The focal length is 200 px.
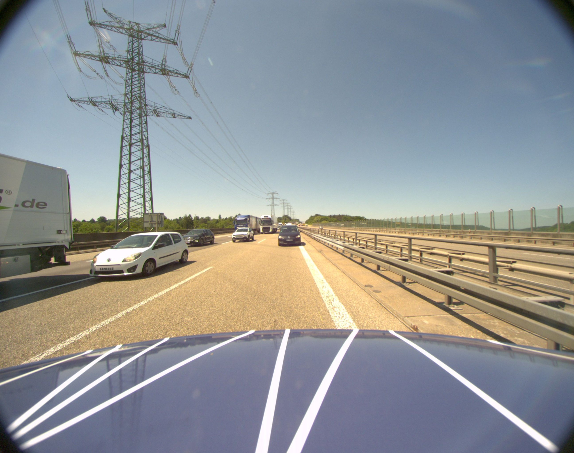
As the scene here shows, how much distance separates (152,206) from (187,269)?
60.1 meters

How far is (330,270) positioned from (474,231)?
97.9 feet

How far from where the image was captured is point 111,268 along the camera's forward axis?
607 centimetres

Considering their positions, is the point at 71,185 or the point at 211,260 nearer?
the point at 71,185

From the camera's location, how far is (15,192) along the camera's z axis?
5486 millimetres

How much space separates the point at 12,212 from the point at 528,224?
35.2 m

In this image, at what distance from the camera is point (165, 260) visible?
300 inches

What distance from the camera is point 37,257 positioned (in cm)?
643

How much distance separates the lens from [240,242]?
2211 centimetres

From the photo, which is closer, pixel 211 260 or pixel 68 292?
pixel 68 292

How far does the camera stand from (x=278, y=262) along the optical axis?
919 cm

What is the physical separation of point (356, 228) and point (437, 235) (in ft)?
139

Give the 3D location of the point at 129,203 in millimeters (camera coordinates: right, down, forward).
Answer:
(-43860, -6899, 55762)

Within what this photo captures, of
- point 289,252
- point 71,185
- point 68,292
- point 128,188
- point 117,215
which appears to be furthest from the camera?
point 128,188

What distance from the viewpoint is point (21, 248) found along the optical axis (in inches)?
219

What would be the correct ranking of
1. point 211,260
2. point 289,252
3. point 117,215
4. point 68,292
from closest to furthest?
point 68,292, point 211,260, point 289,252, point 117,215

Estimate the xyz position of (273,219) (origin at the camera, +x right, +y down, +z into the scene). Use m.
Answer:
(-3.21, -1.90, 42.95)

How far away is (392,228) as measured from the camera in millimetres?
47721

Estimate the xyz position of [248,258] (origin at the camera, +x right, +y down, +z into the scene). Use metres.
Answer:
(-2.13, 1.56, 10.75)

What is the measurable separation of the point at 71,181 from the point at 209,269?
17.7ft

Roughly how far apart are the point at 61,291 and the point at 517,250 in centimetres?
2632

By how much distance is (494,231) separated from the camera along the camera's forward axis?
941 inches

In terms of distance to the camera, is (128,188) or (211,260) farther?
(128,188)
